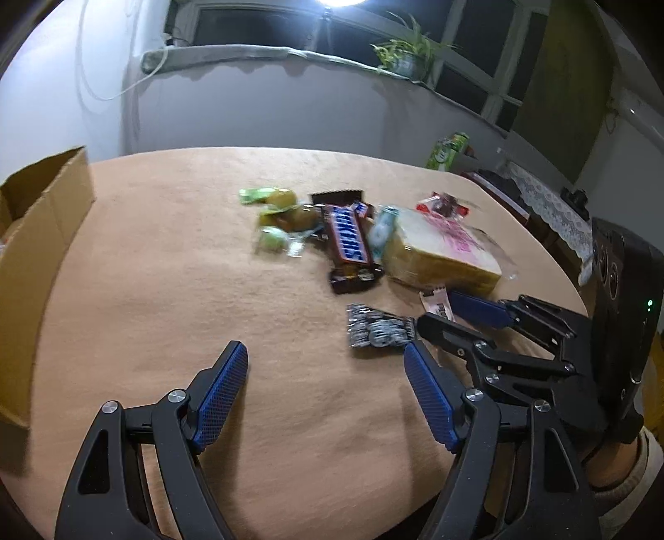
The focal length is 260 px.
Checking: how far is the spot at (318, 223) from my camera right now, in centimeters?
The camera is 19.7 centimeters from the spot at (318, 223).
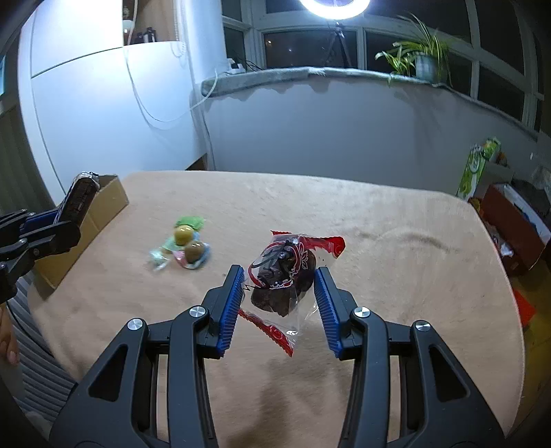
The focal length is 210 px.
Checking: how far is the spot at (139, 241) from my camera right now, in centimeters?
The camera is 27.5 centimeters from the spot at (139, 241).
